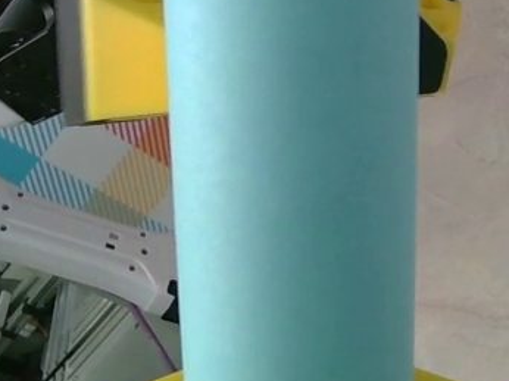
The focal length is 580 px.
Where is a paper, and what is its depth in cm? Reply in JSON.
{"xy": [290, 153], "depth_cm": 4.8}
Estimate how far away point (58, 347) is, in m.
1.064
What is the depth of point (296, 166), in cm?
4.8
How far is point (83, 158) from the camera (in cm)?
79.9
